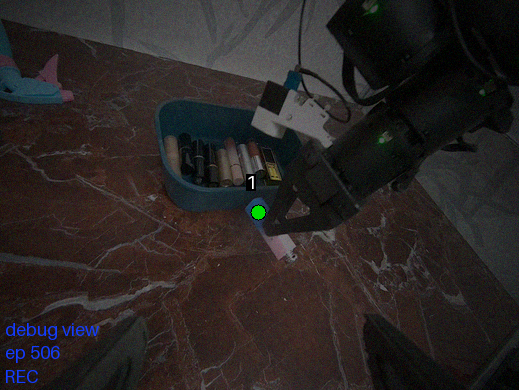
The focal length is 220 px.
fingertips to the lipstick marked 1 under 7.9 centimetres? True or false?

false

